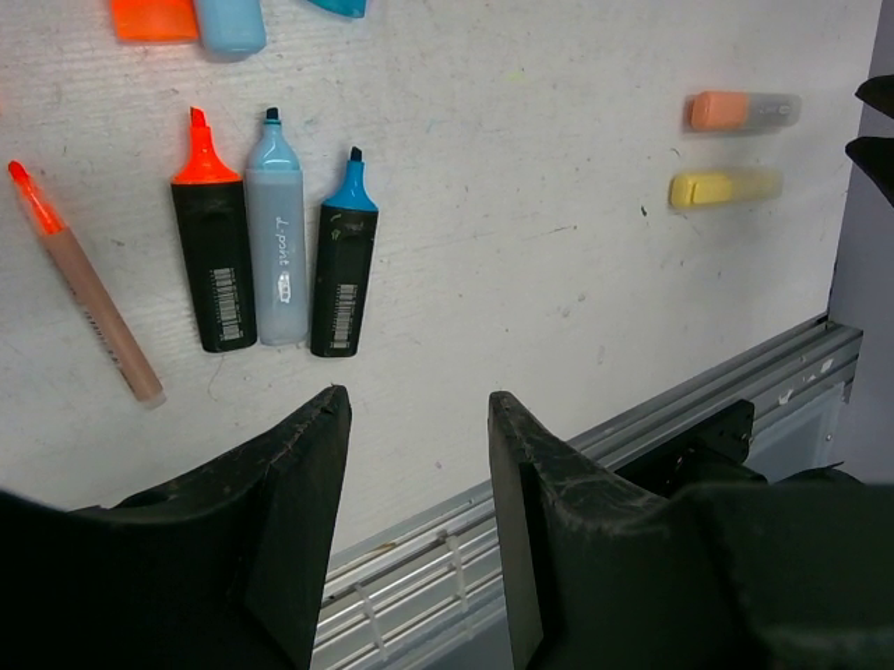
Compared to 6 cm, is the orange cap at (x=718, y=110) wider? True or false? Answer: false
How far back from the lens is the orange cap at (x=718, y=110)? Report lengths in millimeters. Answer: approx. 350 mm
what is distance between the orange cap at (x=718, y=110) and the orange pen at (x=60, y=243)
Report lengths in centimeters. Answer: approx. 37.1 cm
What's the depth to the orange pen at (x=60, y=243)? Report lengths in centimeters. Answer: approx. 20.2 cm
